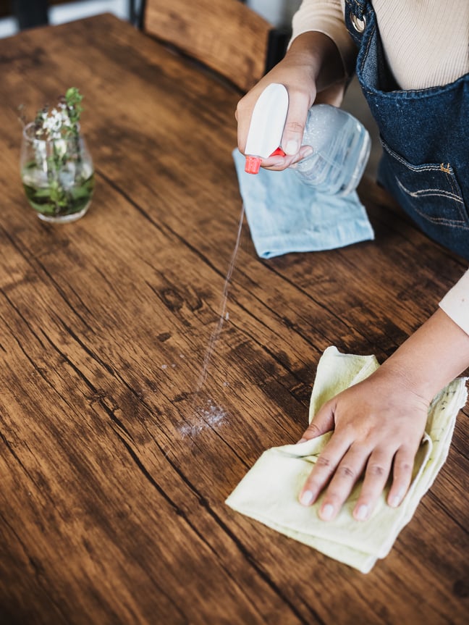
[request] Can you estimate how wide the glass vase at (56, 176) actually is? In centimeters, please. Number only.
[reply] 9.1
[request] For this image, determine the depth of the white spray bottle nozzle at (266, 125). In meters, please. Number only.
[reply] 1.097
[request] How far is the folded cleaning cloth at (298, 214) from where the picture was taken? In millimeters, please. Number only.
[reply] 1303
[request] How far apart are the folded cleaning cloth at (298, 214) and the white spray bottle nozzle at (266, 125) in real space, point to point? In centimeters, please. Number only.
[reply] 22.6
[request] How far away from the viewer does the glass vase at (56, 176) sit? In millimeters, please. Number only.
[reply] 1243
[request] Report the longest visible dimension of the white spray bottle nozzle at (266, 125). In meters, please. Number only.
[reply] 0.103
